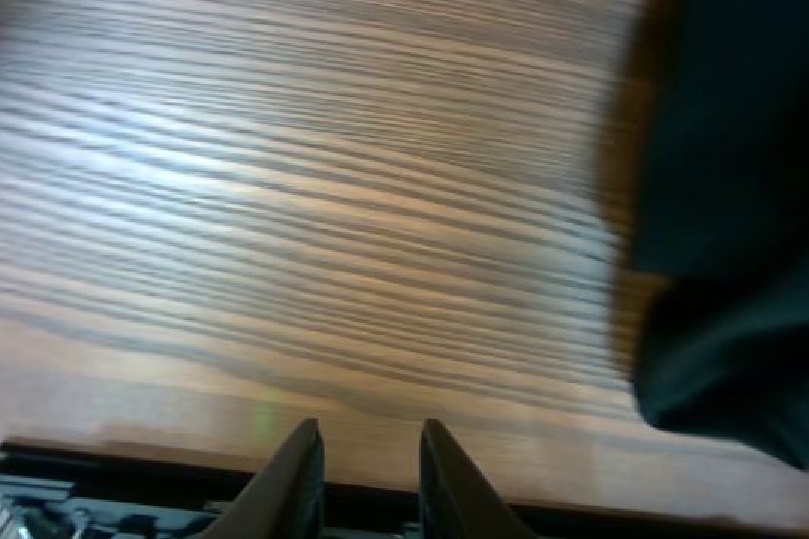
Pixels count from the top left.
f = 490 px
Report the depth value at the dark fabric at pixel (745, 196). ~6.2 inches
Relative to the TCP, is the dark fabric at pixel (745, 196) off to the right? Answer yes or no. yes
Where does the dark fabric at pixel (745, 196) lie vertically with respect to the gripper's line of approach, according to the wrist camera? up 1.0 inches
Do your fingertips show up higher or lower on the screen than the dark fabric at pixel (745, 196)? lower
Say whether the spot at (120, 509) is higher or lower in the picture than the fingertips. lower
